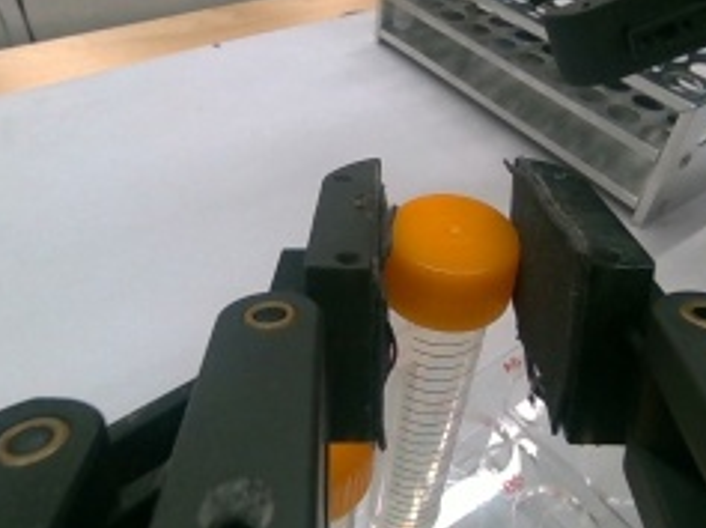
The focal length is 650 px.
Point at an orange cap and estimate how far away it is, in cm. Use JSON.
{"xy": [457, 246], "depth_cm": 9.1}
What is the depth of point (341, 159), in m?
0.37
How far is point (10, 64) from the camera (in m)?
0.45
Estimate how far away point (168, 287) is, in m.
0.28
